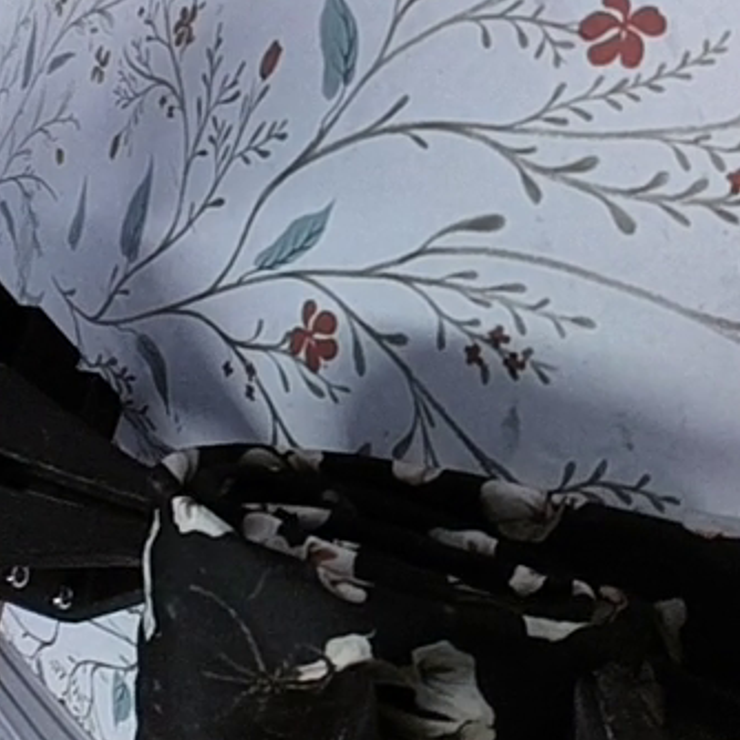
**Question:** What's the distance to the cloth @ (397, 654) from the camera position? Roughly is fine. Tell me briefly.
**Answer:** Maybe 9 centimetres.

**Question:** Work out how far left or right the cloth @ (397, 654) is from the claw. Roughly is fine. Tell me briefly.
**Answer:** Best guess: 1 centimetre to the left.

